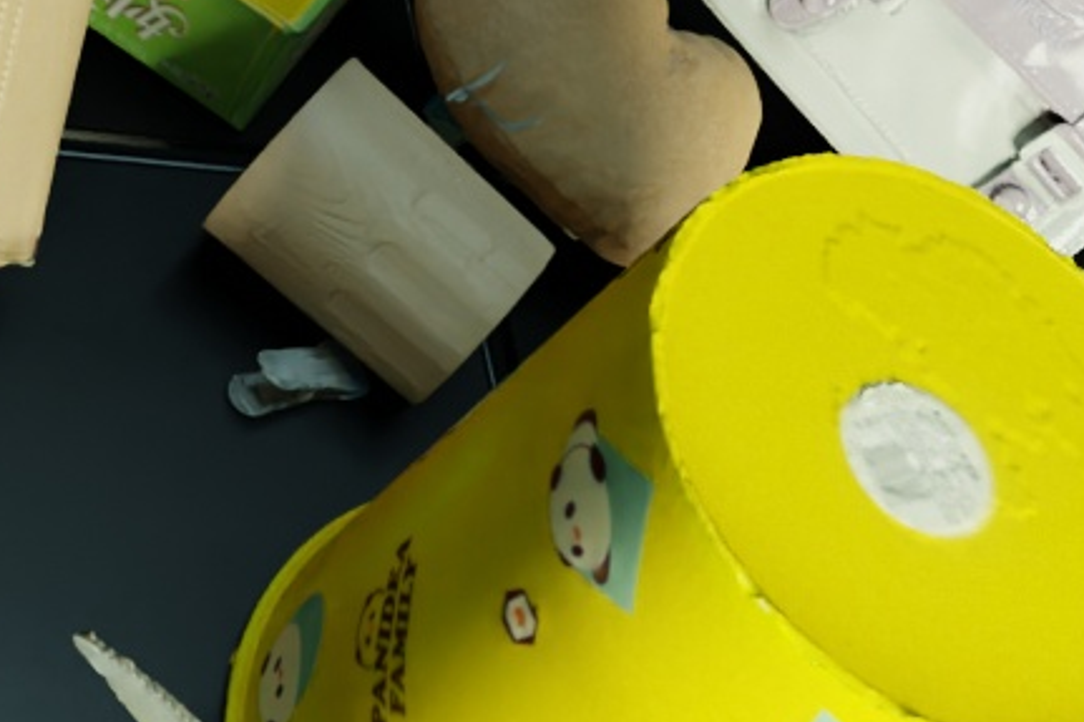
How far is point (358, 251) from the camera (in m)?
0.82
